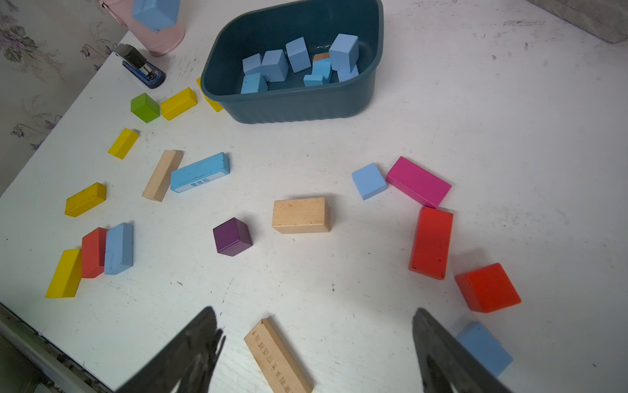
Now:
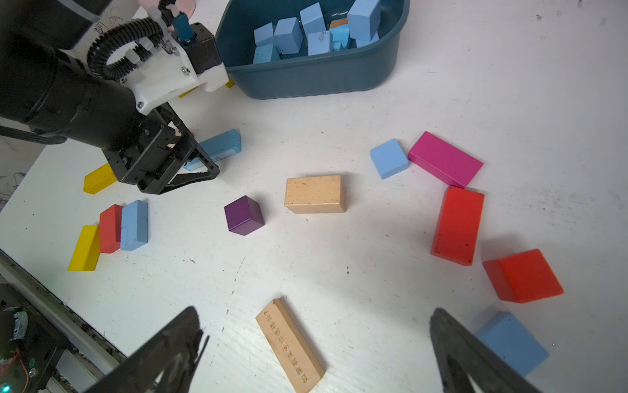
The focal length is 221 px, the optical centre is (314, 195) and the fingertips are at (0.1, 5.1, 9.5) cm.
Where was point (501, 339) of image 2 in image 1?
[472, 346]
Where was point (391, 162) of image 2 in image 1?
[371, 185]
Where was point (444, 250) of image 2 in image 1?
[420, 265]
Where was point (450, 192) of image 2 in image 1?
[423, 211]
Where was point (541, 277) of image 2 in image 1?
[503, 289]
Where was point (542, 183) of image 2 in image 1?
[502, 203]
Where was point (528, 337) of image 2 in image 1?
[495, 344]
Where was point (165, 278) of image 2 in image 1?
[150, 302]
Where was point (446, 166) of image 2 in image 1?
[419, 188]
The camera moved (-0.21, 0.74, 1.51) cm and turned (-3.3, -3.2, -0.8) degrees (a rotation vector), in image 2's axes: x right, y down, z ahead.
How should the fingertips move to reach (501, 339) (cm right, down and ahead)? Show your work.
In image 1: (472, 346)
Lens distortion: small
Corrected for the turn = (472, 346) rotated by (3.3, 3.2, 0.8) degrees = (483, 336)
Parallax in x = 483 − 501 = -18 px
Pixels from centre = 483 − 314 = 169 px
Depth = (focal length × move right − pixels from centre × move ahead) ÷ parallax = (221 × (-0.21) − 169 × 1.51) ÷ (-18) = (-46.41 − 255.19) ÷ (-18) = -301.6 ÷ (-18) = 16.8 cm
Right of the camera ≈ 14.3 cm
Down from the camera ≈ 10.3 cm
From the fingertips = (right, down, depth) − fingertips = (14.3, 10.3, 16.8) − (0.1, 5.1, 9.5) = (14.2, 5.2, 7.3) cm
Between the fingers? no
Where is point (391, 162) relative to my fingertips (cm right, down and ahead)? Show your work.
In image 1: (371, 185)
Lens distortion: small, but non-square pixels can throw off triangulation
Depth ≈ 22.8 cm
Right of the camera ≈ 7.9 cm
Down from the camera ≈ -3.1 cm
From the fingertips = (right, down, depth) − fingertips = (7.9, -3.1, 22.8) − (0.1, 5.1, 9.5) = (7.8, -8.2, 13.3) cm
Between the fingers? no
